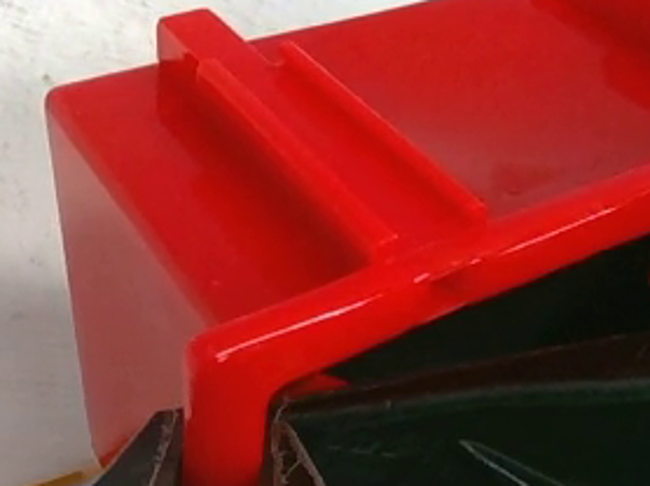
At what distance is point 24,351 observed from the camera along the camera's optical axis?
28.3 centimetres

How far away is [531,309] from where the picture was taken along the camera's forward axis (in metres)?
0.194

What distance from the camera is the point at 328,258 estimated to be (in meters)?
0.130

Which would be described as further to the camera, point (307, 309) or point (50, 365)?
point (50, 365)

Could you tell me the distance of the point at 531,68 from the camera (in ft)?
0.554

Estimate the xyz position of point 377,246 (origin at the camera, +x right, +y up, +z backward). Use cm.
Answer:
(0.7, -0.1, -12.3)

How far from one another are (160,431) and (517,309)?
0.091m

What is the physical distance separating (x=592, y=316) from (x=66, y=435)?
171 millimetres

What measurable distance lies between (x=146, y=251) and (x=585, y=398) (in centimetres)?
7.0

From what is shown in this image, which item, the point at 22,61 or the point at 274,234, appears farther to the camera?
the point at 22,61

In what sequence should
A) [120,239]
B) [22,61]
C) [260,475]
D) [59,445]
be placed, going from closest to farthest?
1. [260,475]
2. [120,239]
3. [59,445]
4. [22,61]

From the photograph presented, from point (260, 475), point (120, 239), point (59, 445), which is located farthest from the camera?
point (59, 445)

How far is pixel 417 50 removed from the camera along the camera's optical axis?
0.557 feet

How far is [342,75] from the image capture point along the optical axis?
16.0cm

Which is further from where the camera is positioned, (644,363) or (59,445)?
(59,445)

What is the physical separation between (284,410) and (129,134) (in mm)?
50

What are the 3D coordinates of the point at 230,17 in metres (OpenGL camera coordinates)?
(-0.038, 0.089, -0.375)

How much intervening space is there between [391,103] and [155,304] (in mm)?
52

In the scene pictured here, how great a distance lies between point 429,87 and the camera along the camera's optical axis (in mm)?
161

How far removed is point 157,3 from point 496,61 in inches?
8.36

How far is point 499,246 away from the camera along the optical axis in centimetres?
12.7

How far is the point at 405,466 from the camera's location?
14.9cm

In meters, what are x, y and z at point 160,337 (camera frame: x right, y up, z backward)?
(-0.025, -0.015, -0.140)
